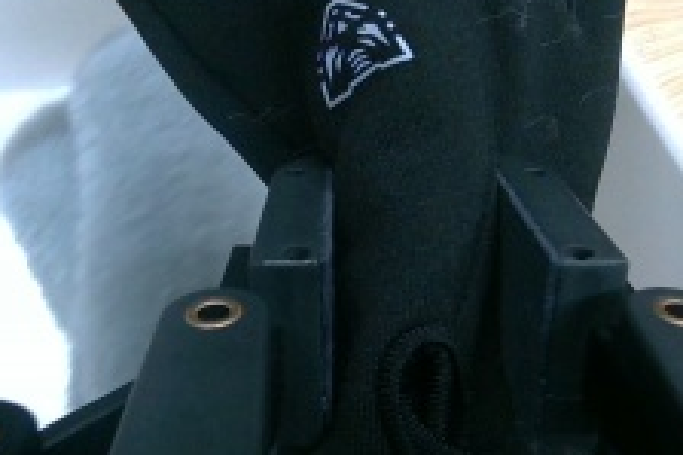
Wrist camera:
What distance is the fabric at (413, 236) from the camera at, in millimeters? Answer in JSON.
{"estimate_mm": 94}
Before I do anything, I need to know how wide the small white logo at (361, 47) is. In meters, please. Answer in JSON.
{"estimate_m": 0.013}
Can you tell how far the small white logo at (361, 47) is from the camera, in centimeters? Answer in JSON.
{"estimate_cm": 10.3}
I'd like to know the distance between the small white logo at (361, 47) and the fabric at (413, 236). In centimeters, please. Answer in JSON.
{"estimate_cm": 3.1}
